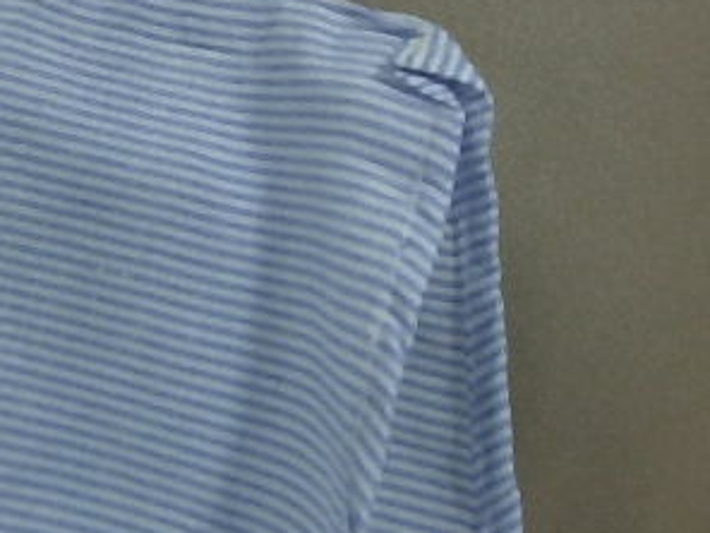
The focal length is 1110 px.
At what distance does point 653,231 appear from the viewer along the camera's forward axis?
0.235 metres

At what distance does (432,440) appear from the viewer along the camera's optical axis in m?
0.203

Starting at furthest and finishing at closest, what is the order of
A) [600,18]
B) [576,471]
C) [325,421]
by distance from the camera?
1. [600,18]
2. [576,471]
3. [325,421]

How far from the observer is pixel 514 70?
23.4 cm

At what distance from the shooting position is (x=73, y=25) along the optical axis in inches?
7.83

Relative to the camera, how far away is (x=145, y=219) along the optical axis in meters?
0.197

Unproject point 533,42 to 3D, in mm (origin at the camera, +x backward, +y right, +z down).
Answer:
(-236, 38, -47)

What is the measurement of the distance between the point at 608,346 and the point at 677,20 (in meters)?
0.075

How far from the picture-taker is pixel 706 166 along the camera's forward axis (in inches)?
9.50

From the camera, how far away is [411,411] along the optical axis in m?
0.202

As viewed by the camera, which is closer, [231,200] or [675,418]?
[231,200]

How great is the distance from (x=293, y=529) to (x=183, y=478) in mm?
21

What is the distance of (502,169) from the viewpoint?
229 mm

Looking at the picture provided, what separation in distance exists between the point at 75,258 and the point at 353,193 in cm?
5.1

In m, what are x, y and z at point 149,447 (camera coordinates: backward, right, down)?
(-0.192, -0.035, 0.031)

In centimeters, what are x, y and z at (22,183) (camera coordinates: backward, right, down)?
(-19.3, -5.9, -1.5)

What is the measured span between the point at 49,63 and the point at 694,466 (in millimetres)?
147

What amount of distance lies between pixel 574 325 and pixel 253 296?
0.068m

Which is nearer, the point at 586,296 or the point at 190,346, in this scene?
the point at 190,346

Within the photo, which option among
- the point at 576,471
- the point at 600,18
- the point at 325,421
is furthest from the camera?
the point at 600,18

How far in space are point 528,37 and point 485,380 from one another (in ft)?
0.252

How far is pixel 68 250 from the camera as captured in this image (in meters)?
0.194

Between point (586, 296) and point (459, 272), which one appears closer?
point (459, 272)
